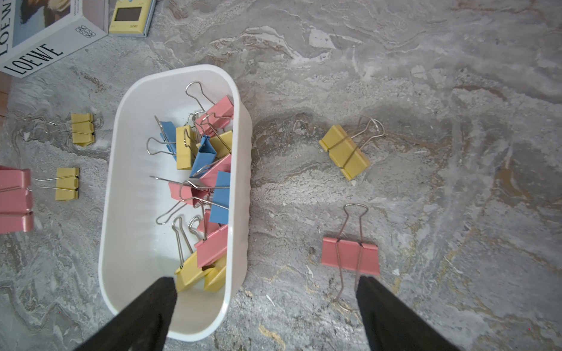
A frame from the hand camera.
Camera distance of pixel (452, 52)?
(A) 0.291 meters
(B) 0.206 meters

B

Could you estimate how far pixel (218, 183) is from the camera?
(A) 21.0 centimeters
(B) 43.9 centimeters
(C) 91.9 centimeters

A

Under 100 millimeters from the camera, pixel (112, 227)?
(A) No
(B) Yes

A

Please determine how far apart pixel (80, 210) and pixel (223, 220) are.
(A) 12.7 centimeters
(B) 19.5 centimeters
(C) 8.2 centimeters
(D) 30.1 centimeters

D

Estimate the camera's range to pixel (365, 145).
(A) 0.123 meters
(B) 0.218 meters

B

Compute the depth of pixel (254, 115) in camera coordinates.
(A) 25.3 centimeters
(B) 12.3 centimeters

A

